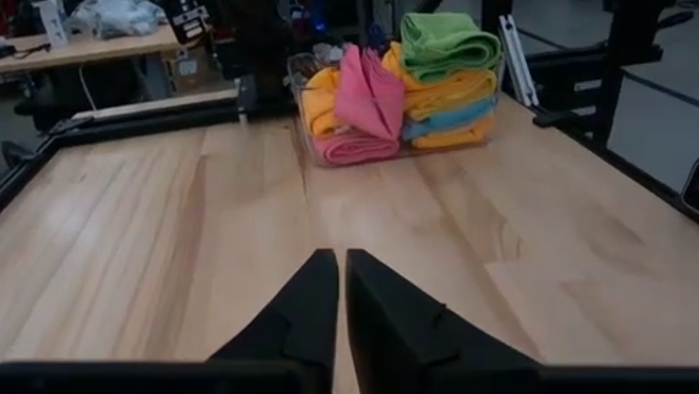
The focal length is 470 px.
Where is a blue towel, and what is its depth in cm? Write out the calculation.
Pixel: (447, 119)
Edge pixels: (403, 133), (494, 106)
Size in the image = √((494 - 403)² + (133 - 106)²) = 95 px
Physical size ≈ 11.3 cm
Distance = focal length · physical size / size in the image = 470 · 11.3 / 95 = 55.9 cm
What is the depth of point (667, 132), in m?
2.446
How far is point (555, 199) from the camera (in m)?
0.468
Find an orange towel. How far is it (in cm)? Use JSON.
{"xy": [319, 96], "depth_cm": 60.5}
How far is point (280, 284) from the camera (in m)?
0.405
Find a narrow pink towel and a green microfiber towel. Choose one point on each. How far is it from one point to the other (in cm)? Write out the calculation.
Narrow pink towel: pixel (348, 148), depth ≈ 57.3 cm
Green microfiber towel: pixel (447, 45), depth ≈ 52.2 cm
Difference across the image ≈ 15.4 cm
Depth difference = 57.3 - 52.2 = 5.1 cm
Straight-line distance = √(difference across the image² + depth difference²) = √(15.4² + 5.1²) = 16.2 cm
